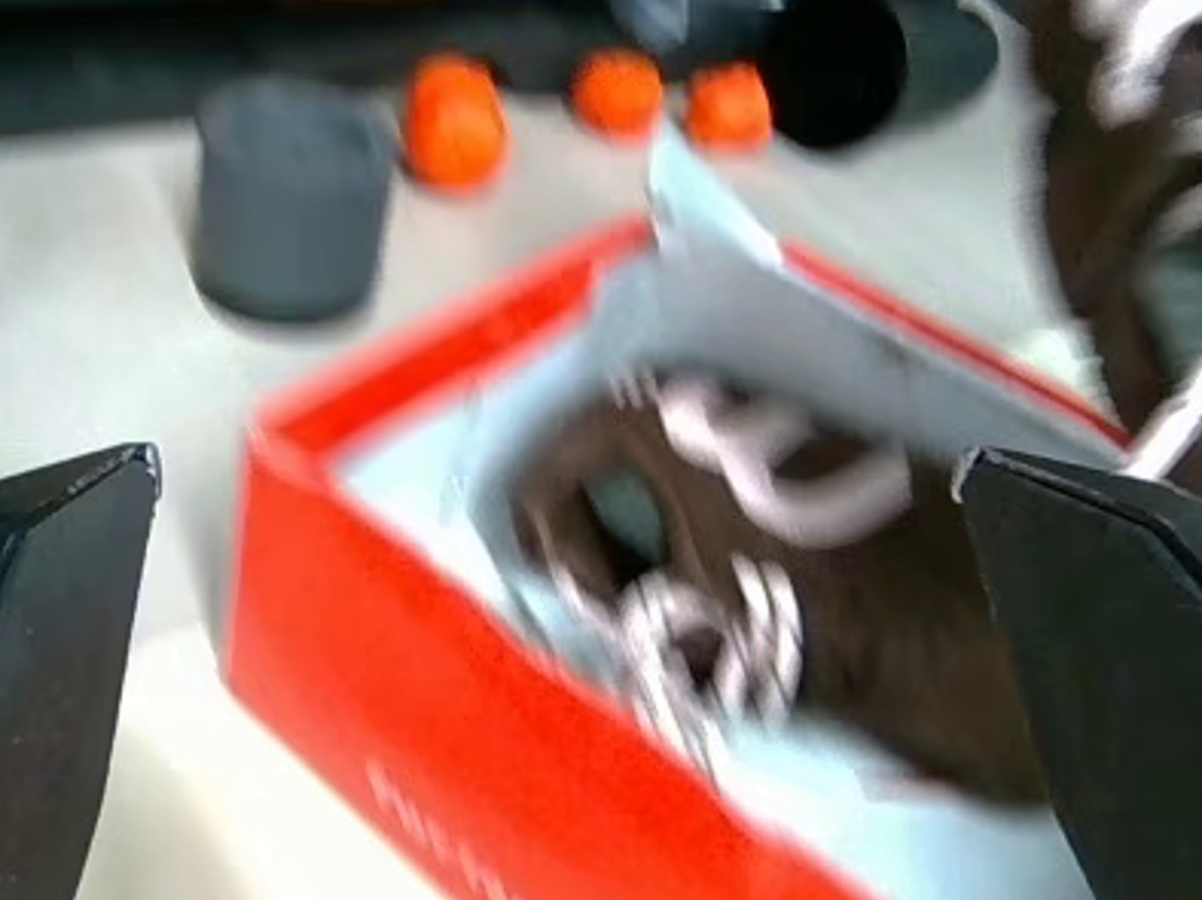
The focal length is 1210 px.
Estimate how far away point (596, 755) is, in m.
0.209
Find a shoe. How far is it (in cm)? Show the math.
Location: (764, 565)
Edges: (767, 728), (806, 416)
Span in pixels = √((806 − 767)² + (728 − 416)²) = 314 px
Physical span ≈ 7.9 cm
Depth = focal length × physical span / span in pixels = 1210 × 7.9 / 314 = 30.4 cm
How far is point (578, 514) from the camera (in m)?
0.309
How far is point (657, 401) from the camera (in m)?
0.309
